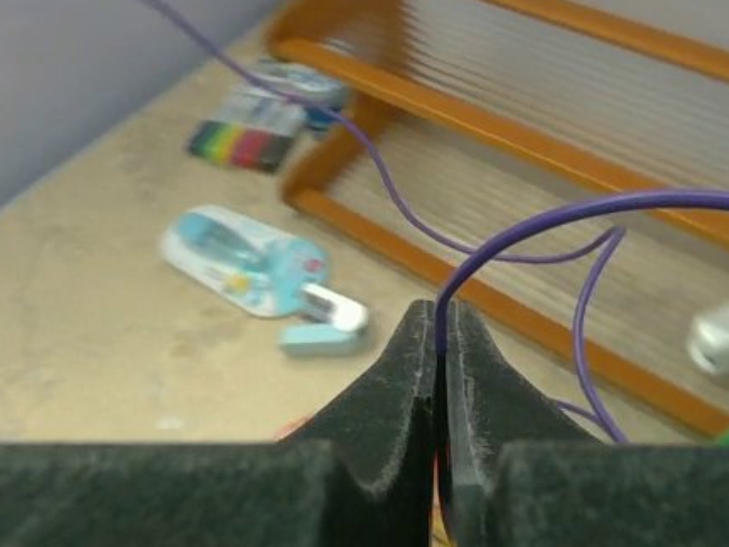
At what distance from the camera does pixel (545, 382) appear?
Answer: around 0.519 meters
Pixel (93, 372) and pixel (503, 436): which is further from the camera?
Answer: pixel (93, 372)
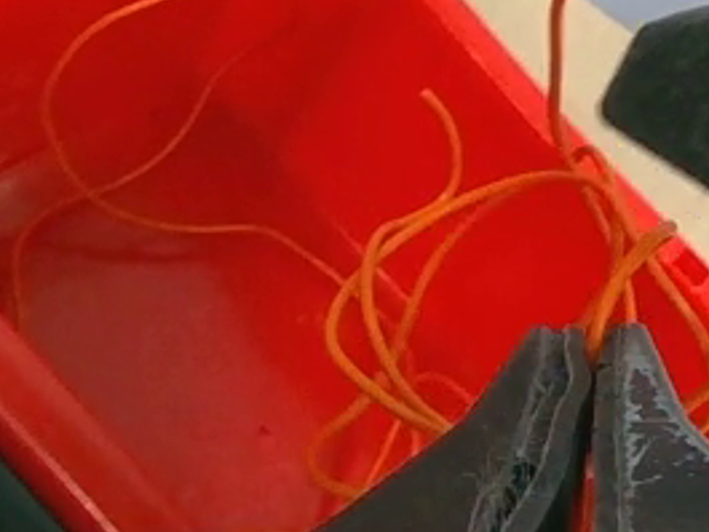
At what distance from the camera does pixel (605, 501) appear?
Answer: around 0.088 meters
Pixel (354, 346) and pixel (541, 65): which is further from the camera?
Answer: pixel (541, 65)
